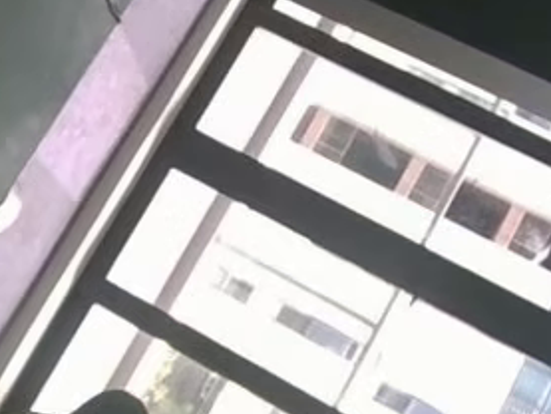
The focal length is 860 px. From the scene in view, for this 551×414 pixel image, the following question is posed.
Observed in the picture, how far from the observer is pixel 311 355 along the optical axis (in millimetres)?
2800

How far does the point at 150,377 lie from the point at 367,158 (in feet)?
3.436

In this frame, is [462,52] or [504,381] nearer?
[462,52]

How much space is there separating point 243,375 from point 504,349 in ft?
2.746

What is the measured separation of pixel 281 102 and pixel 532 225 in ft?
3.123

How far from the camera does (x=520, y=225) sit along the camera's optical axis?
282.9 centimetres

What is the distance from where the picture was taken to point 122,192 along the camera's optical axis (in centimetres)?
286.6

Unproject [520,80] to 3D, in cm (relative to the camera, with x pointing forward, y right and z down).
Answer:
(39.7, 11.1, -5.7)

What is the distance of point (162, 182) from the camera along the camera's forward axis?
302.8cm

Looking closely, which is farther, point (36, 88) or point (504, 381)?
point (504, 381)

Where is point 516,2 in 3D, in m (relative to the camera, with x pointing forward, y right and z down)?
(0.395, 0.108, -0.092)

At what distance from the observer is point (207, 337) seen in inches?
112.11

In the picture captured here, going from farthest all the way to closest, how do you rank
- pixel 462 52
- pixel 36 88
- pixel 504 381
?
pixel 504 381 > pixel 36 88 > pixel 462 52

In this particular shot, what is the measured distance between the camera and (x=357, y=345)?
9.152ft

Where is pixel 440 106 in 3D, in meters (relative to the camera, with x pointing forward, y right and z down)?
(2.992, 0.565, -0.343)

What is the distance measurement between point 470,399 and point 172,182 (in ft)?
4.069

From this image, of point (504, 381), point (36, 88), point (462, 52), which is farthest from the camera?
point (504, 381)

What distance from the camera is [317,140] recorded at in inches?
118.64

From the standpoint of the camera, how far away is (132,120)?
8.962 ft

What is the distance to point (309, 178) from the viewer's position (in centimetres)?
297.8

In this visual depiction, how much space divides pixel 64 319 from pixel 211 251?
0.553 meters

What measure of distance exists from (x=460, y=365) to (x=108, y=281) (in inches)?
47.63
